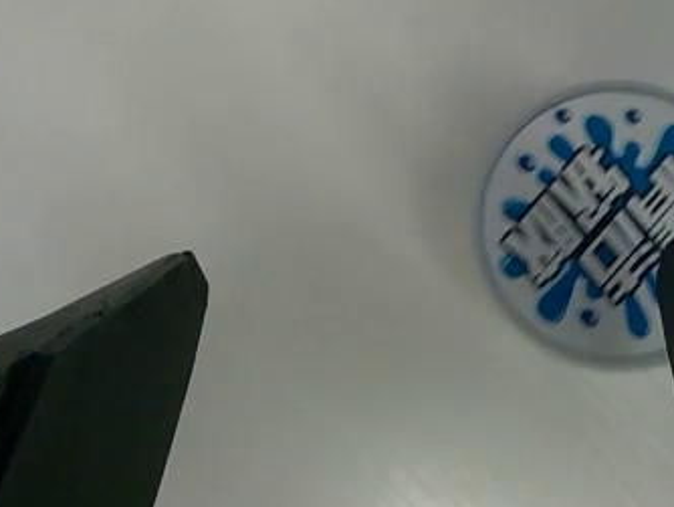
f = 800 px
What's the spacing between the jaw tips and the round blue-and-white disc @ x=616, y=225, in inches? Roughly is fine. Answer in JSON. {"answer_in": 2}
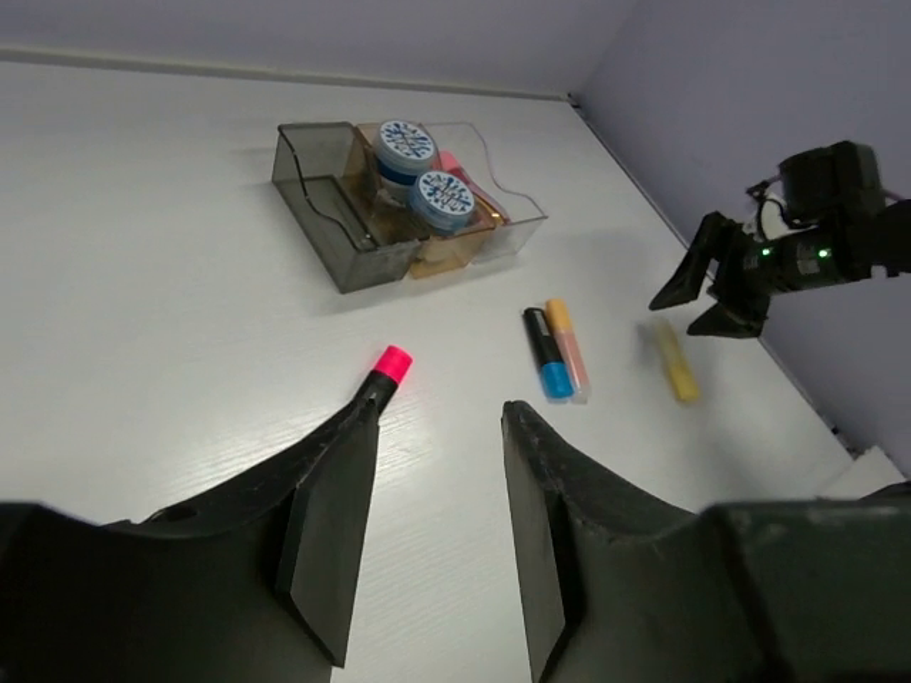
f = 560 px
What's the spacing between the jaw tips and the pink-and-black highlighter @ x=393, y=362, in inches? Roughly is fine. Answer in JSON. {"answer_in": 13}
